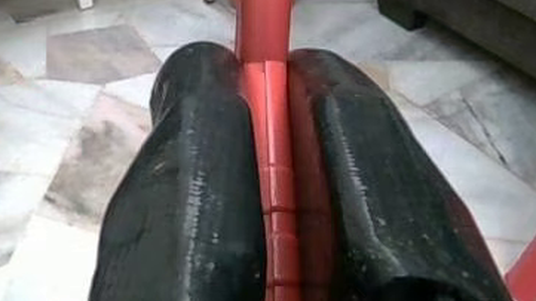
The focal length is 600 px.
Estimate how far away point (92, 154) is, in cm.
117.1
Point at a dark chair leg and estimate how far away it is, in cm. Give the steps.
Pixel: (394, 9)
Edge pixels: (377, 0), (421, 25)
Apparent size = sqrt((421 - 377)**2 + (25 - 0)**2) = 51 px
Physical size ~ 11.8 cm
Distance = focal length * physical size / apparent size = 600 * 11.8 / 51 = 138.8 cm
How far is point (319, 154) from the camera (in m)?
0.069
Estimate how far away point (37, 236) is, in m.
1.029
